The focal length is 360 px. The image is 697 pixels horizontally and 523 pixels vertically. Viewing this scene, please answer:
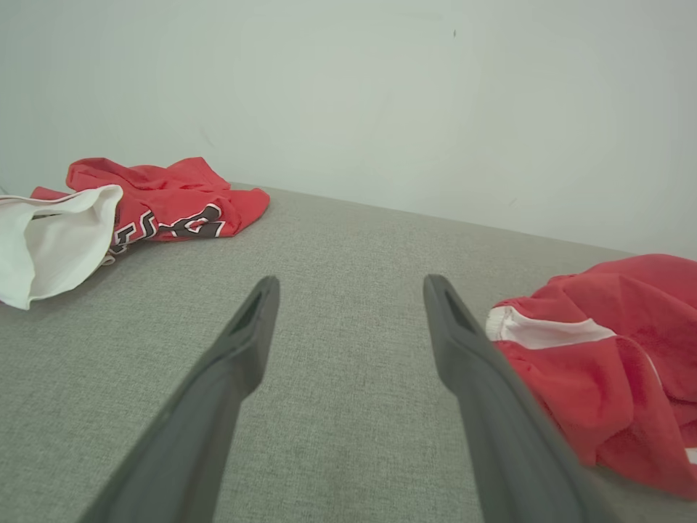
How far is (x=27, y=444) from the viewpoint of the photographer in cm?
17.5

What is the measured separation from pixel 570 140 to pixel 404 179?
0.966ft

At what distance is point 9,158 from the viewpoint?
0.72 m

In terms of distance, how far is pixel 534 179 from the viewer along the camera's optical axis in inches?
25.54

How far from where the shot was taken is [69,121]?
673mm

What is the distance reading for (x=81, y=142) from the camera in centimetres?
69.1

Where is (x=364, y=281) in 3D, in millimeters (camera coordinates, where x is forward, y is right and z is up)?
(318, 14, -18)

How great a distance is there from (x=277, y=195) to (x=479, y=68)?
1.301 feet

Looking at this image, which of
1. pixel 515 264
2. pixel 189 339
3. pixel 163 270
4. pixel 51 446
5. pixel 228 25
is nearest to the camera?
pixel 51 446

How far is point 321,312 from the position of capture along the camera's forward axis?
27.6cm

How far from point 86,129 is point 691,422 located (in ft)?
3.14

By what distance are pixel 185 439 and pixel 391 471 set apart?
16.3cm

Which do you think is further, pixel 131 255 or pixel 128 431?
pixel 131 255

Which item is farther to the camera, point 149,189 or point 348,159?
point 348,159

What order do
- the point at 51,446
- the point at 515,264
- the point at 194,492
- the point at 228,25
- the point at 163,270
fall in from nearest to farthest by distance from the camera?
1. the point at 194,492
2. the point at 51,446
3. the point at 163,270
4. the point at 515,264
5. the point at 228,25

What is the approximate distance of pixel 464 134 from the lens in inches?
24.65

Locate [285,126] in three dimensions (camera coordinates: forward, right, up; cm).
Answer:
(64.6, -11.5, 24.8)

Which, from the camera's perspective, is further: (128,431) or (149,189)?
(149,189)

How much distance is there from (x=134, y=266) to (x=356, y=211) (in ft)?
0.88

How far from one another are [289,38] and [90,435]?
61.6cm

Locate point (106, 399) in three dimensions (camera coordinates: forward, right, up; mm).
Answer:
(199, -145, -83)

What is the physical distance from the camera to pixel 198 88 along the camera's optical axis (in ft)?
2.06

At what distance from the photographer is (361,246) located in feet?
1.23
